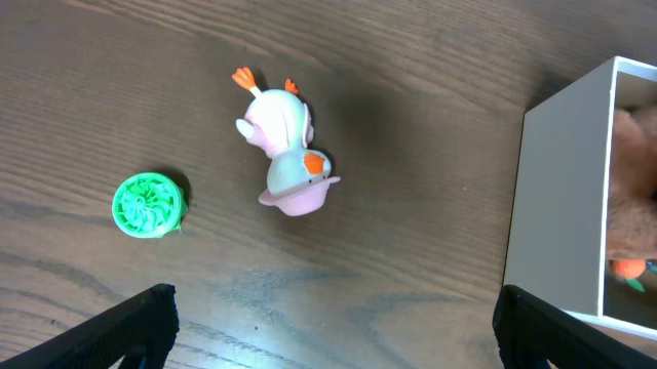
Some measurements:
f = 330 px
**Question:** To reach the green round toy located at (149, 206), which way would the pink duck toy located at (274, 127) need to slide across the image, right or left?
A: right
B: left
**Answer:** B: left

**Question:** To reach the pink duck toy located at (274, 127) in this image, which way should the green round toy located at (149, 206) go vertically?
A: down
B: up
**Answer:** B: up

